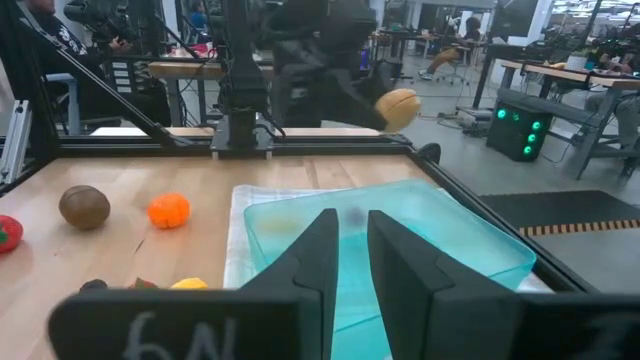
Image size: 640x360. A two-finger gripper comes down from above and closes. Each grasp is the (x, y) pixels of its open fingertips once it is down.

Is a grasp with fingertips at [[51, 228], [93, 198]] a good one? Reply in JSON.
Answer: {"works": true}

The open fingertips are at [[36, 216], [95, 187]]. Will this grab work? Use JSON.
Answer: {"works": false, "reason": "misses"}

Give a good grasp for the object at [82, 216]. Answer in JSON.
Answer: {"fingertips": [[51, 221], [119, 204]]}

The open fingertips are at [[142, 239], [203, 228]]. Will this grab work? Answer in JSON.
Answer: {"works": false, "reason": "misses"}

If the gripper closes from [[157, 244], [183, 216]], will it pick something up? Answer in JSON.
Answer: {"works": false, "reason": "finger_hits_object"}

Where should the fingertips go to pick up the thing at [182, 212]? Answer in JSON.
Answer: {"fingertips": [[141, 223], [198, 212]]}

